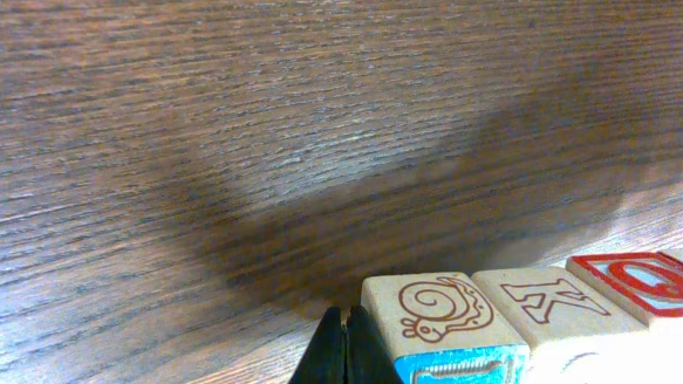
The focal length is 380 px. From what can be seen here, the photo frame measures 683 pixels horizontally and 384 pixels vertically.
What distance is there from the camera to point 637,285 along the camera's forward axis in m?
0.099

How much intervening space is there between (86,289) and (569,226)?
0.145 metres

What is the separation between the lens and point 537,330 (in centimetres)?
8.2

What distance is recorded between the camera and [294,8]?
77 mm

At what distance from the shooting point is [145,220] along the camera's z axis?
0.078m

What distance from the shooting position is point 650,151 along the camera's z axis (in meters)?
0.141

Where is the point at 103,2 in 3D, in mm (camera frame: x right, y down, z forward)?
(-41, -32, 65)

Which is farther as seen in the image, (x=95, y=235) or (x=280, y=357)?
(x=280, y=357)

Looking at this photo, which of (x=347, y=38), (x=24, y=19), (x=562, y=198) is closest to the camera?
(x=24, y=19)

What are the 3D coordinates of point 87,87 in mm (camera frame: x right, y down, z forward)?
(-45, -19, 68)

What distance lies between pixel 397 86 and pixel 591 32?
0.225 feet

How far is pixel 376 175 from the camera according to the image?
0.096 meters

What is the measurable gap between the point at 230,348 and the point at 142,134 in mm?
54

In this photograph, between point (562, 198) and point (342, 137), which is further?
point (562, 198)

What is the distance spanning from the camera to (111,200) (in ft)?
0.243

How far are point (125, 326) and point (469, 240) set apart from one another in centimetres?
9.3

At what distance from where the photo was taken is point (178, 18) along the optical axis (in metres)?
0.070

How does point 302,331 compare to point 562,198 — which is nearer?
point 302,331

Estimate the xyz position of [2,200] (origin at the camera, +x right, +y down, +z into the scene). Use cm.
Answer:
(-5.9, 0.2, 6.8)

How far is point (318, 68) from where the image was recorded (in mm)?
83

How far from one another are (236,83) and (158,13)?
18 mm

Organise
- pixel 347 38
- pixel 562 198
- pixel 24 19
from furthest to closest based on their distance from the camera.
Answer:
1. pixel 562 198
2. pixel 347 38
3. pixel 24 19

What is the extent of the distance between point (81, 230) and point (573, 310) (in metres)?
0.109
